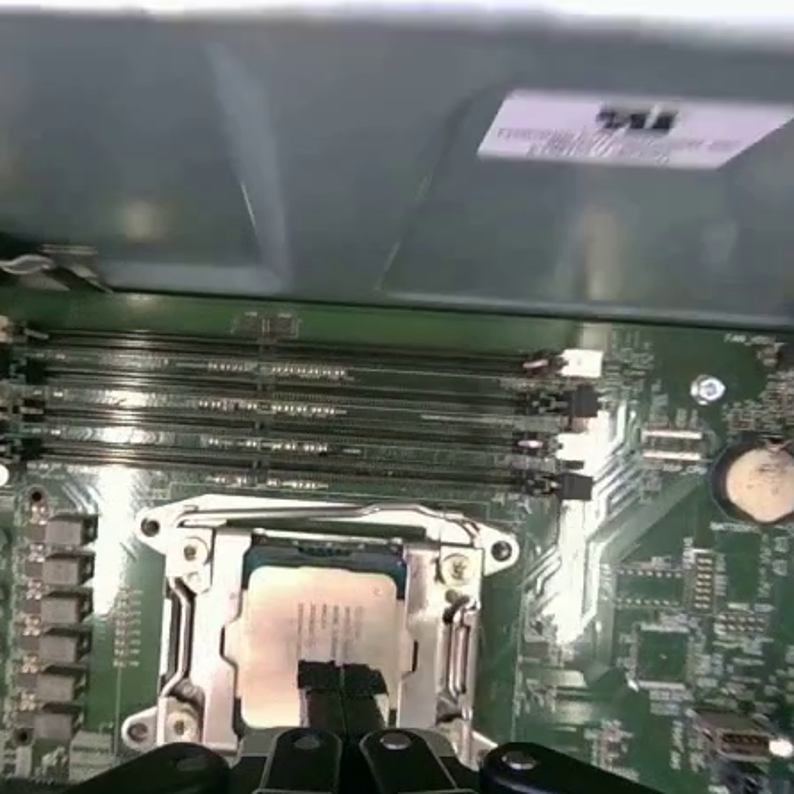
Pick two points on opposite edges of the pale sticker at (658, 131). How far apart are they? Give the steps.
Actual size ~ 3.0 cm
Opposite edges: (492, 123), (761, 137)
Size in the image = sqrt((761 - 492)**2 + (137 - 123)**2) = 269 px
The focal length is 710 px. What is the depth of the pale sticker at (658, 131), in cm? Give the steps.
Distance = focal length * actual size / size in the image = 710 * 3.0 / 269 = 7.9 cm
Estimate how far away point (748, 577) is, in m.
0.19
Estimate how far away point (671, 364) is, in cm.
19.0
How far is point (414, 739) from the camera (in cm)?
11.6
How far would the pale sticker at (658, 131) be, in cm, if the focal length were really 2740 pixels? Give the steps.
Distance = focal length * actual size / size in the image = 2740 * 3.0 / 269 = 30.6 cm
